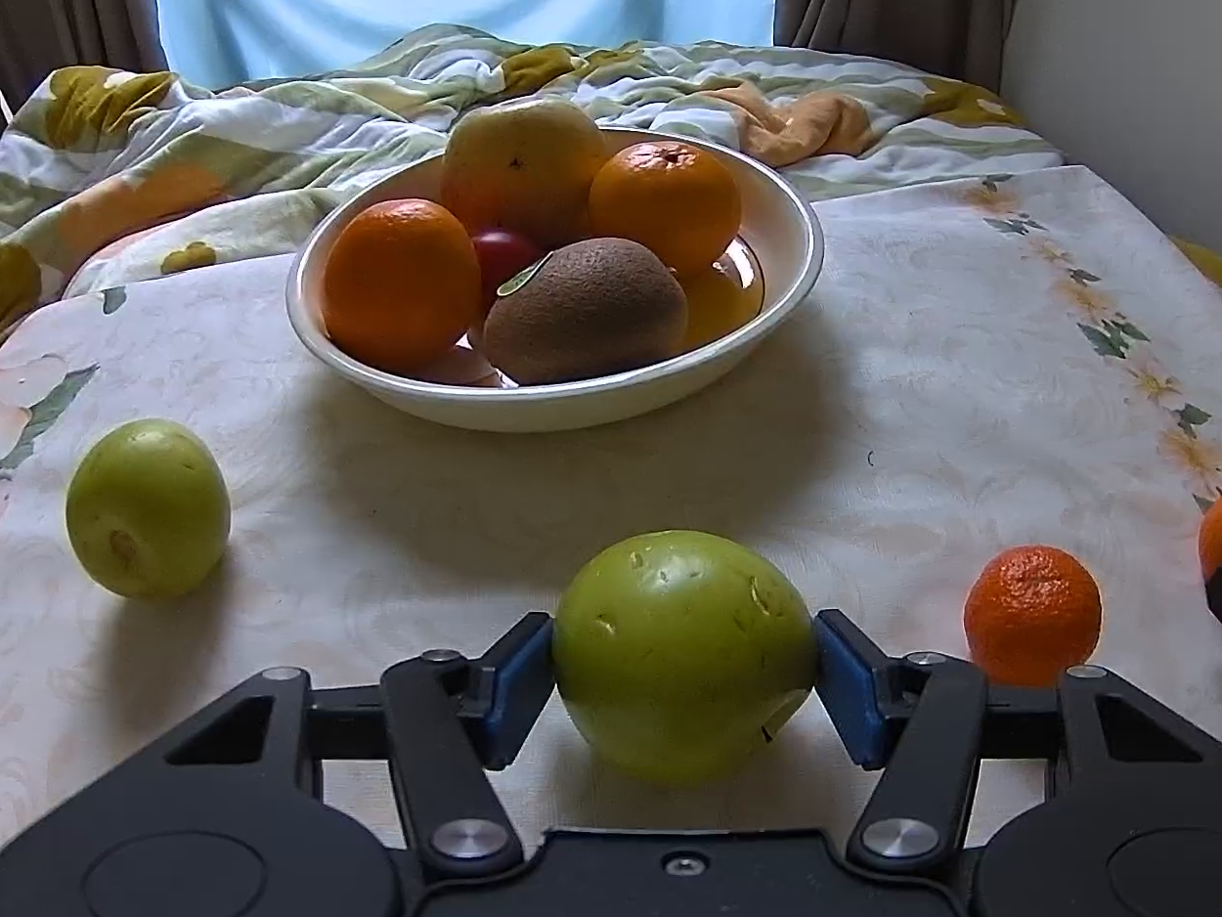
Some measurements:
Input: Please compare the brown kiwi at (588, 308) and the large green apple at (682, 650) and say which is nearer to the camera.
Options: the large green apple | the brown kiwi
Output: the large green apple
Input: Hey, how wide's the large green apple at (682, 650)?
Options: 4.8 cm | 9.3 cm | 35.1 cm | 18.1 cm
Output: 4.8 cm
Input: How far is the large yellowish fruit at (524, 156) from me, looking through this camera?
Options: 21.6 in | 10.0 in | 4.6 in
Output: 10.0 in
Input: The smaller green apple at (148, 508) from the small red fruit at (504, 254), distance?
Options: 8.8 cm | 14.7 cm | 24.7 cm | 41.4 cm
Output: 14.7 cm
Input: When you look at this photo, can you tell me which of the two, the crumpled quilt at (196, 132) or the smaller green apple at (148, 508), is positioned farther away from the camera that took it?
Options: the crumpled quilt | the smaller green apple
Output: the crumpled quilt
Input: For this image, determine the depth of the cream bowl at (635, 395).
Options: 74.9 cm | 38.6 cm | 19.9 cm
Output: 19.9 cm
